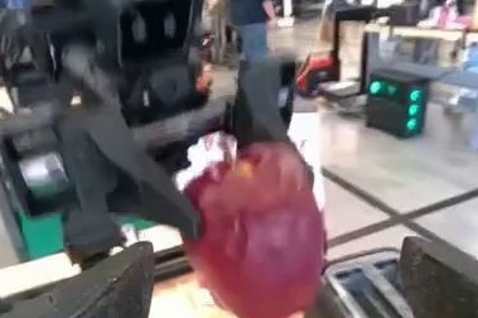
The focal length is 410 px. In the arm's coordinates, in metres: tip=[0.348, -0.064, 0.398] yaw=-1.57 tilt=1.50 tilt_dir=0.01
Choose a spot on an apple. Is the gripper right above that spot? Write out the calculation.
Apple: at (257, 232)
Spot straight below the gripper: below the image
Error right in the image ≈ -0.004 m
Error up in the image ≈ 0.057 m
Image right, in the arm's axes = (cos(yaw), sin(yaw)) = (cos(-1.57), sin(-1.57)) = (0.001, -1.000)
Image up, in the arm's axes = (-sin(yaw), cos(yaw)) = (1.000, 0.001)
Move = error right × image right + error up × image up = -0.004 × (0.001, -1.000) + 0.057 × (1.000, 0.001) = (0.057, 0.004) m
Target = tip + move = (0.348, -0.064) + (0.057, 0.004) = (0.405, -0.060) m
Length of the move = √(0.057² + 0.004²) = 0.057 m
Lined up (within 0.02 m)? 0.057 ≥ 0.02, so no
